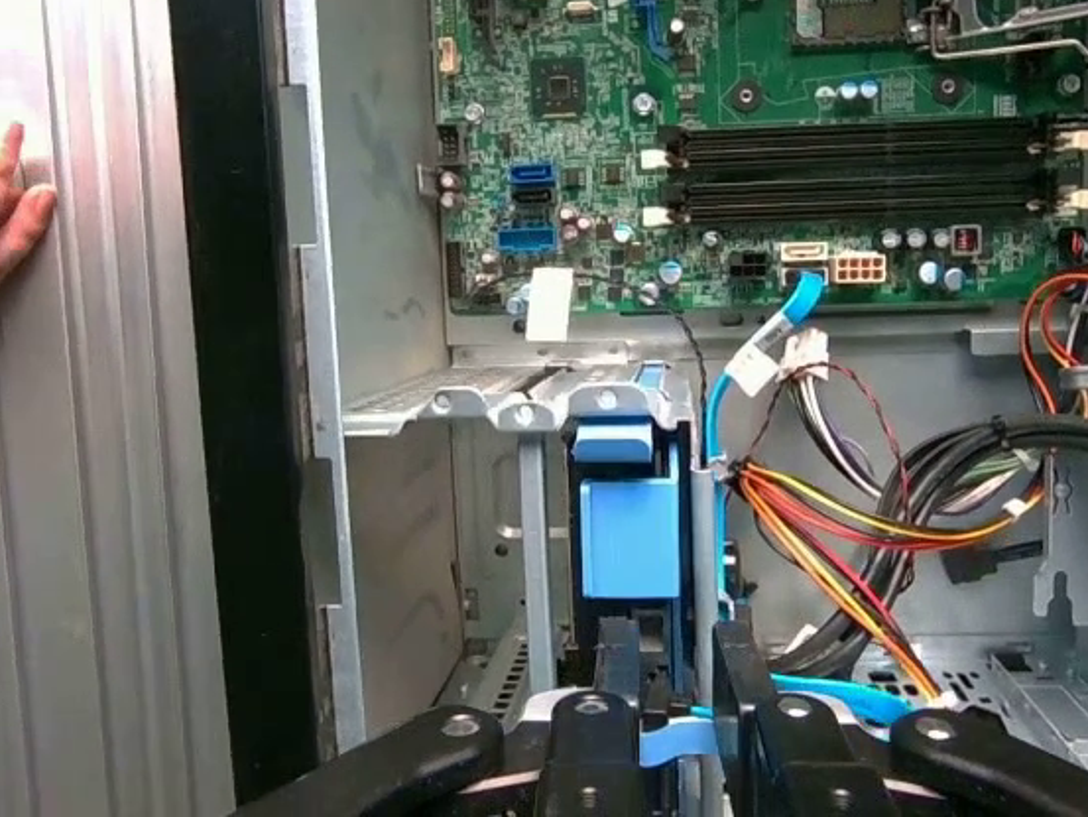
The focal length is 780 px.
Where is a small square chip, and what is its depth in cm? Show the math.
Location: (555, 77)
Edges: (557, 58), (557, 119)
Apparent size = 119 - 58 = 61 px
Actual size: about 2.3 cm
Depth = focal length * actual size / apparent size = 780 * 2.3 / 61 = 29.4 cm
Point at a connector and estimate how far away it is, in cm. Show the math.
Location: (852, 266)
Edges: (833, 268), (886, 268)
Apparent size = 886 - 833 = 53 px
Actual size: about 2.0 cm
Depth = focal length * actual size / apparent size = 780 * 2.0 / 53 = 29.4 cm
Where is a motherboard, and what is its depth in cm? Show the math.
Location: (713, 93)
Edges: (437, 93), (1085, 93)
Apparent size = 1085 - 437 = 648 px
Actual size: about 24.6 cm
Depth = focal length * actual size / apparent size = 780 * 24.6 / 648 = 29.6 cm
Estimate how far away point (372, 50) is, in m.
0.254
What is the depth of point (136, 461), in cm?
34.9
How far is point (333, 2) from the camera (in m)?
0.226
